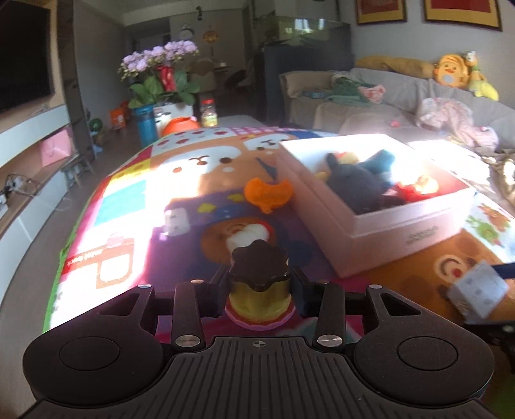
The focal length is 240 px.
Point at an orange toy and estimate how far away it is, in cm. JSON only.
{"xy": [267, 193], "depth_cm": 30.1}
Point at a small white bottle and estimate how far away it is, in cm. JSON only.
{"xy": [176, 222], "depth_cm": 29.4}
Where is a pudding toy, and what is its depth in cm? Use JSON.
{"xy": [259, 284], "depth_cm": 11.7}
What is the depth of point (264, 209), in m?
0.29
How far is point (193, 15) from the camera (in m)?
4.00
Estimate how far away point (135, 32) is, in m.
3.96
